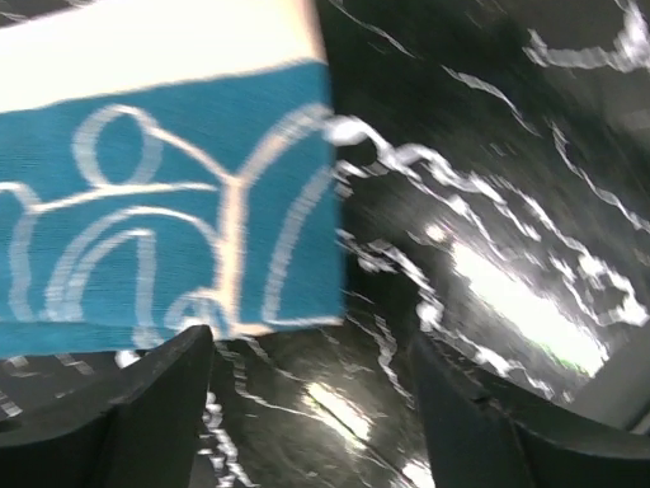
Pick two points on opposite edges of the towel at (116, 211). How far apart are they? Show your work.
Real size ≈ 19.3 cm
Edges: (97, 1), (129, 349)
Apparent size = √((129 - 97)² + (349 - 1)²) = 349 px
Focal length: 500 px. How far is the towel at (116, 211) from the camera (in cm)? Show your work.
Depth = focal length × real size / apparent size = 500 × 19.3 / 349 = 27.7 cm
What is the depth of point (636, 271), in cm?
23.5
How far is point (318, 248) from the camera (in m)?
0.243
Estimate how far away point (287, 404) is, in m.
0.273
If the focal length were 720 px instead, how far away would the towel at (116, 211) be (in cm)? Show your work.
Depth = focal length × real size / apparent size = 720 × 19.3 / 349 = 39.8 cm
